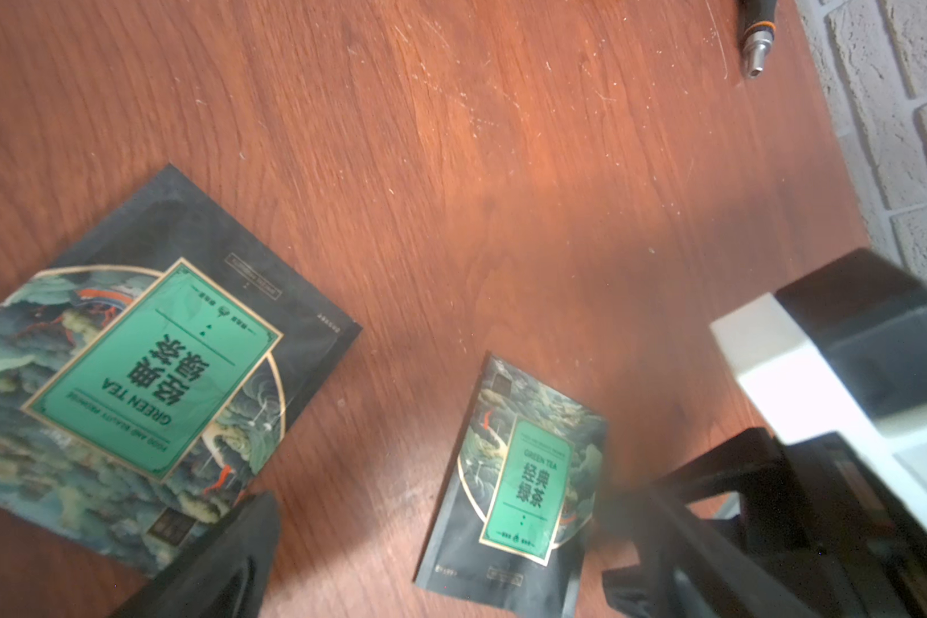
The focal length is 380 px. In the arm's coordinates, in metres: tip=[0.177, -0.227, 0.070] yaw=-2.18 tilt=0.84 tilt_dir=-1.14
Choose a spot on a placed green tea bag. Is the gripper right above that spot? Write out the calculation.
Placed green tea bag: at (503, 557)
Spot straight below the gripper: (378, 460)
Error right in the image: about 0.058 m
Error up in the image: about -0.041 m
Image right, in the arm's axes = (cos(yaw), sin(yaw)) = (cos(-2.18), sin(-2.18)) = (-0.572, -0.820)
Image up, in the arm's axes = (-sin(yaw), cos(yaw)) = (0.820, -0.572)
Move = error right * image right + error up * image up = 0.058 * (-0.572, -0.820) + (-0.041) * (0.820, -0.572) = (-0.067, -0.024) m
New position = tip + move = (0.177, -0.227) + (-0.067, -0.024) = (0.110, -0.251) m
Length of the move = sqrt((-0.067)^2 + (-0.024)^2) = 0.071 m
Lined up (within 0.02 m)? 0.071 >= 0.02, so no
